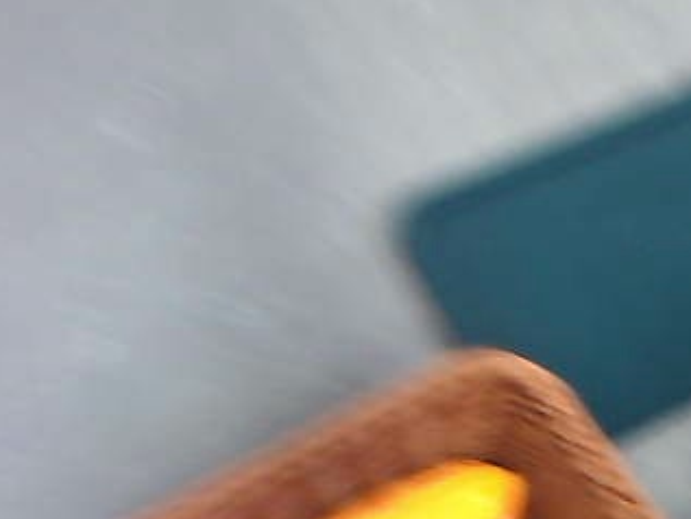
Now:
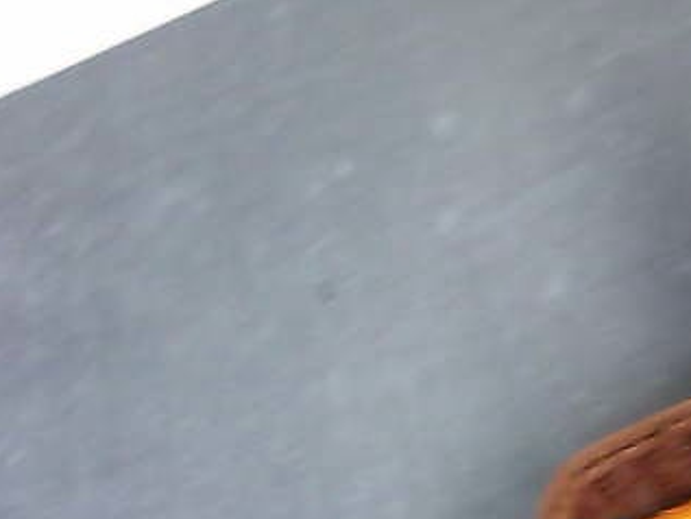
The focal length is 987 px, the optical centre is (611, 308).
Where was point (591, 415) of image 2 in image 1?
[134, 484]
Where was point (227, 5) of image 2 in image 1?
out of view
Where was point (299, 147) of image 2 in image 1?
out of view
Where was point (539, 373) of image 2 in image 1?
[70, 441]
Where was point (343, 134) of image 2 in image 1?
out of view
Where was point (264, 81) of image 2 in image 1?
out of view
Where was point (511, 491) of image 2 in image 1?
out of view
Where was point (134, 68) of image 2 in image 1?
out of view
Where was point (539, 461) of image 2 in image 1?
out of view
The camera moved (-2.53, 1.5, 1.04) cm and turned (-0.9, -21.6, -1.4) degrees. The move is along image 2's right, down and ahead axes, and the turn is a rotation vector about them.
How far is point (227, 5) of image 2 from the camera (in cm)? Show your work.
In image 1: out of view, so can't triangulate
Depth by eye: about 69.8 cm
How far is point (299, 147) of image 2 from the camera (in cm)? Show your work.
In image 1: out of view, so can't triangulate
Depth by eye: about 60.8 cm
